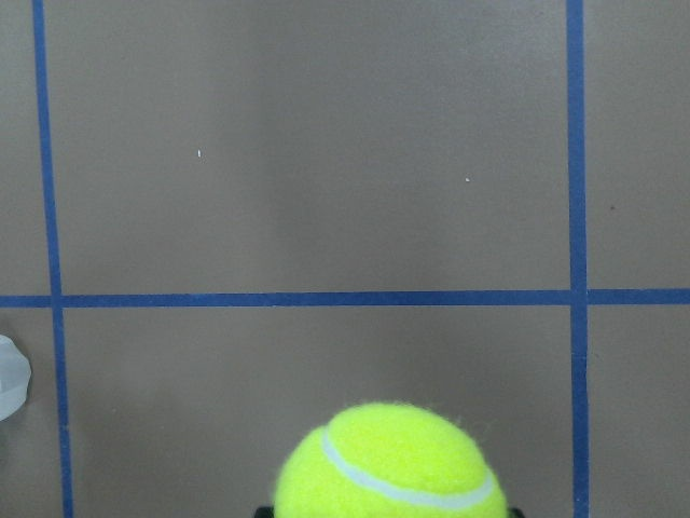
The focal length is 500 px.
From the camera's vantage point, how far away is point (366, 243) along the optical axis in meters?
0.35

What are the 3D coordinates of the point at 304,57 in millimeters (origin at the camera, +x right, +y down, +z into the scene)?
(-29, -142, 356)

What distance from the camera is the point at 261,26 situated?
1.183 feet

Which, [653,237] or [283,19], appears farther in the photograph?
[283,19]

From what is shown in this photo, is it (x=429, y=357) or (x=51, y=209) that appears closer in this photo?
(x=429, y=357)

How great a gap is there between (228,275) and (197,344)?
0.06m

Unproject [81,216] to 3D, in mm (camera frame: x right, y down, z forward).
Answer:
(-210, -32, 395)

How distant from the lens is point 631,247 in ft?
1.05

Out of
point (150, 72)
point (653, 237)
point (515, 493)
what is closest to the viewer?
point (653, 237)

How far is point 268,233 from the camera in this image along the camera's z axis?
0.37m

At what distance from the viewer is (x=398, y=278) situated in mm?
349

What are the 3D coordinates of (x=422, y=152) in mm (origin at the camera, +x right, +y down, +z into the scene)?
(53, -72, 342)

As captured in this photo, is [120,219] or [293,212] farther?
[120,219]

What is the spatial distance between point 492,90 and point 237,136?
182mm

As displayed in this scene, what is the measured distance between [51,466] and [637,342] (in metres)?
0.46

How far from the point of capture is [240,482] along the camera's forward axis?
1.238ft

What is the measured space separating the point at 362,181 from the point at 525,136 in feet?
0.37

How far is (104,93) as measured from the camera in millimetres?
387

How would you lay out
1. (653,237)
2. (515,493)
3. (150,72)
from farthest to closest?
(150,72), (515,493), (653,237)

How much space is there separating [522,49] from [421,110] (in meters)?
0.08

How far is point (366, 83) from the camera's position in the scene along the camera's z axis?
1.142ft

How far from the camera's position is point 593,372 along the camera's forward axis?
1.070 feet

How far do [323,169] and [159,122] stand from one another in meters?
0.14
